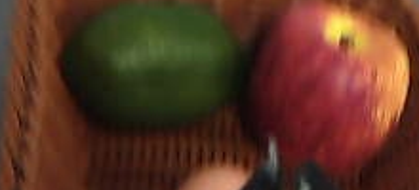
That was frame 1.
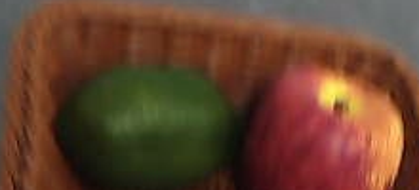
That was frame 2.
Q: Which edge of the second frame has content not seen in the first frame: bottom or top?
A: Top.
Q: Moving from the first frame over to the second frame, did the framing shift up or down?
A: Up.
